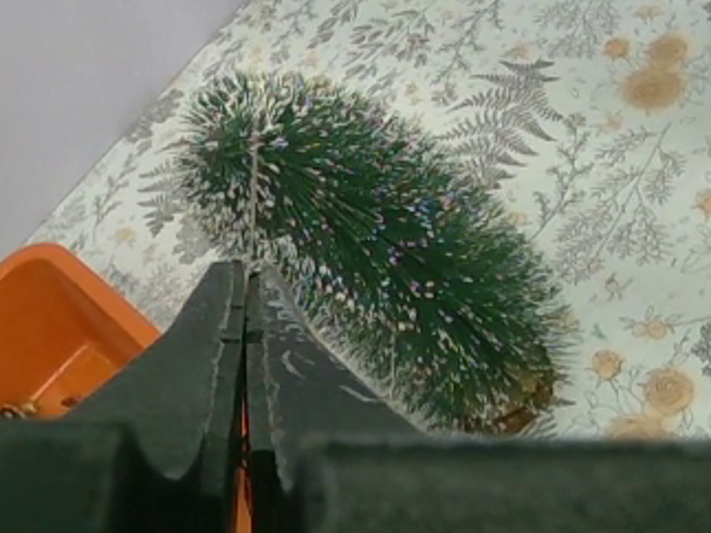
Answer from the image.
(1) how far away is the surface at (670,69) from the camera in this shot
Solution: Roughly 0.687 metres
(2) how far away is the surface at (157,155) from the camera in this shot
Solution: Roughly 0.845 metres
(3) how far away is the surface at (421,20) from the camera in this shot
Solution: Roughly 0.821 metres
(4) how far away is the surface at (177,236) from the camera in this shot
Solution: Roughly 0.772 metres
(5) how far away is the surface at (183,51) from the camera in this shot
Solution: Roughly 0.903 metres
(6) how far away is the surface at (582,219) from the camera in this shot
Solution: Roughly 0.640 metres
